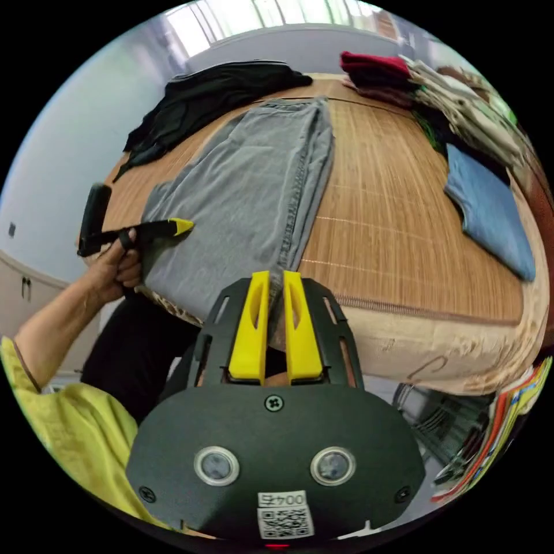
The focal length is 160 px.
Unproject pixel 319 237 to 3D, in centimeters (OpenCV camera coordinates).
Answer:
(5.7, -5.7, 20.0)

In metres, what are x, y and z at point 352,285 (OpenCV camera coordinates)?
(0.090, 0.005, 0.175)

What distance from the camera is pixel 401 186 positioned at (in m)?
0.200

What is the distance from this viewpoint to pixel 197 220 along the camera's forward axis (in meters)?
0.241

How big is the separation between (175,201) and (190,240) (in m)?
0.115

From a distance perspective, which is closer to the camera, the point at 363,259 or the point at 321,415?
the point at 321,415

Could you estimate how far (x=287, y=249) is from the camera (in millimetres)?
194

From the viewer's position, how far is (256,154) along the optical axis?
0.259m

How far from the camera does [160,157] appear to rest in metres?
0.417

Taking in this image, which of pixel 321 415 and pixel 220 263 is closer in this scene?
pixel 321 415

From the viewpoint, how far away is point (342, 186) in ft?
0.718

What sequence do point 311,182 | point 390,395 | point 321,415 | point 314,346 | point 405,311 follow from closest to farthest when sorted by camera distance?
point 321,415
point 314,346
point 405,311
point 311,182
point 390,395

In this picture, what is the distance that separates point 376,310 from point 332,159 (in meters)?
0.272

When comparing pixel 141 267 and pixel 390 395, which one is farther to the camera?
pixel 390 395

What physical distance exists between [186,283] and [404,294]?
292 millimetres

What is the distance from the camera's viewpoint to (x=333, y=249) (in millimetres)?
192

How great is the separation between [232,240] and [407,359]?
0.283 meters

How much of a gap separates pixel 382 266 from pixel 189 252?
0.272 metres

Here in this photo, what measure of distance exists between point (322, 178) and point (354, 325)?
0.702 feet

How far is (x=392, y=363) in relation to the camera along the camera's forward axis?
0.159 metres

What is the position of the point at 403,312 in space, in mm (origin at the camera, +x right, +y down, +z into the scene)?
(151, 37, 154)

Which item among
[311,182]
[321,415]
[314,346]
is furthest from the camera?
[311,182]

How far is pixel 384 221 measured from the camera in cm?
19.0
